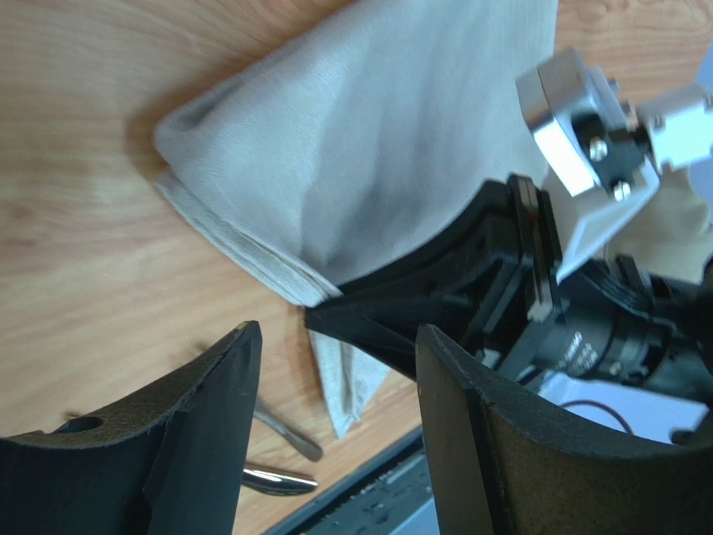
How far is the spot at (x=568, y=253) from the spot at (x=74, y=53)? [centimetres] ~18.5 centimeters
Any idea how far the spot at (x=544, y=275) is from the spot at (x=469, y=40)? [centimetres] ~15.2 centimeters
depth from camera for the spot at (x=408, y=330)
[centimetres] ~24.5 centimeters
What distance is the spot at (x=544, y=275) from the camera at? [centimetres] ~19.0 centimeters
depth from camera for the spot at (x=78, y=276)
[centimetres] ~17.9 centimeters
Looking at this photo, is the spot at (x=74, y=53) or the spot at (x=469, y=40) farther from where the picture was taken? the spot at (x=469, y=40)
